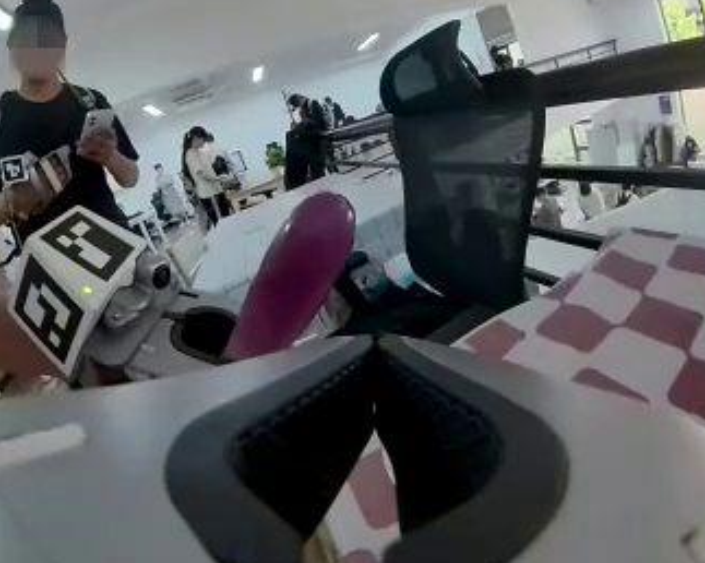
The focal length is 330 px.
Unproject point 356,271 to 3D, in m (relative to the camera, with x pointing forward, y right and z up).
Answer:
(0.992, 0.013, 0.028)

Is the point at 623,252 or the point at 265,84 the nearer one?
the point at 623,252

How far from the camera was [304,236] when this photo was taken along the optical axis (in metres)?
0.198

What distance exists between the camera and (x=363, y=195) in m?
1.266

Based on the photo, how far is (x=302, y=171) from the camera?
235.8 cm

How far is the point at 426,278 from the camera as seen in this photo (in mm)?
924

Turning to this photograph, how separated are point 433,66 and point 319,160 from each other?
187.1 centimetres

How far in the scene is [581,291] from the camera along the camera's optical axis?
410 mm

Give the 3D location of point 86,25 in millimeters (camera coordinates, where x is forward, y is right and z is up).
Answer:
(2632, -3408, 2817)

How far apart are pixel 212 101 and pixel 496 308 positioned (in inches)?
199.93

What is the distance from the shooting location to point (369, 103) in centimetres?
450.0

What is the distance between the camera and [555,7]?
137.05 inches

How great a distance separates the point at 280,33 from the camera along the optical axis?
3.302 metres

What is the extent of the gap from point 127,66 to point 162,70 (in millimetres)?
463

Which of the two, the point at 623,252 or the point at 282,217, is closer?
the point at 623,252

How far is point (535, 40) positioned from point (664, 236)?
540.0cm

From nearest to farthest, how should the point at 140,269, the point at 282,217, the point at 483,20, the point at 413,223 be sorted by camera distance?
1. the point at 140,269
2. the point at 413,223
3. the point at 282,217
4. the point at 483,20

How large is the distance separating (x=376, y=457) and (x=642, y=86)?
25.49 inches

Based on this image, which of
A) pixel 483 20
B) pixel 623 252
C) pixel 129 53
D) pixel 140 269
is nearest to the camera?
pixel 140 269

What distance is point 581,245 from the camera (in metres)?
0.722

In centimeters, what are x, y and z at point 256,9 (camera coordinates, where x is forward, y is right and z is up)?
(307.6, -128.0, 322.4)

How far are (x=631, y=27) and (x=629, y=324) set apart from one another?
6526 mm

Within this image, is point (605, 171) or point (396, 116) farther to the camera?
point (396, 116)
